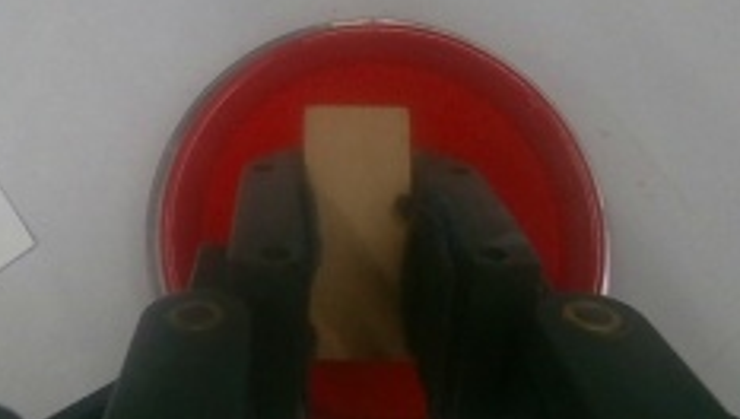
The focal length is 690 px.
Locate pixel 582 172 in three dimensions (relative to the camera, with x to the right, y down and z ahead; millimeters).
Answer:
(37, -7, 125)

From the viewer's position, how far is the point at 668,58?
0.149 metres

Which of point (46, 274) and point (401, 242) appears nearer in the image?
point (401, 242)

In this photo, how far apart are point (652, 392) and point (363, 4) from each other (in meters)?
0.102

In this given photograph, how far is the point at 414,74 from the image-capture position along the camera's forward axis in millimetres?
128

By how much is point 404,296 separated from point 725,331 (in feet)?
0.252

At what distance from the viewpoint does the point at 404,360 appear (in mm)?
99

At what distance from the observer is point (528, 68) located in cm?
14.4

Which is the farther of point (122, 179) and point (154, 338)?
point (122, 179)

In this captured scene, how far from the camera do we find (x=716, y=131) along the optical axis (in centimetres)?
14.7

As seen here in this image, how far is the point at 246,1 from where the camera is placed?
0.140m

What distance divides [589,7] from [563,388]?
10.6 centimetres

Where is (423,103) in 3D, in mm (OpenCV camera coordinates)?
(10, -20, 127)

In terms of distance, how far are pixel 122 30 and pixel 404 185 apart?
0.246 ft

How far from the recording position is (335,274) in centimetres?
9.5

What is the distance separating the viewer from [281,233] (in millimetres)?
80

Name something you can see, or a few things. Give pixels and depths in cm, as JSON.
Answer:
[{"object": "tan wooden stamp block", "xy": [357, 226], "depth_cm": 9.6}]

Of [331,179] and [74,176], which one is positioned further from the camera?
[74,176]
